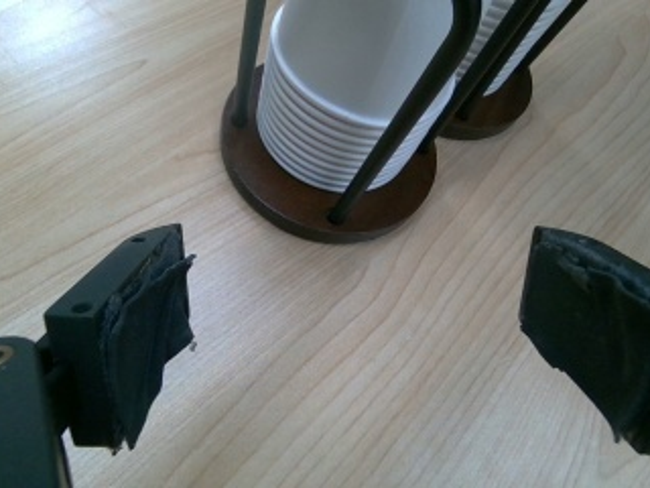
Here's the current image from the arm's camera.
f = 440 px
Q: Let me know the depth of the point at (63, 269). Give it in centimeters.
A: Roughly 16.9cm.
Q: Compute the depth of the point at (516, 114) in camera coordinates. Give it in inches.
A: Roughly 10.0in.
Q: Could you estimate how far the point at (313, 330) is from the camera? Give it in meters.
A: Roughly 0.182m.
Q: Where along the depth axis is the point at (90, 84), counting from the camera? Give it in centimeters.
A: Roughly 20.8cm.
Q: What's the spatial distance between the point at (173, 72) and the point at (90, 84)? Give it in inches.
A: Roughly 1.6in.
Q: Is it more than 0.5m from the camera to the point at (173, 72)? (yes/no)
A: No.
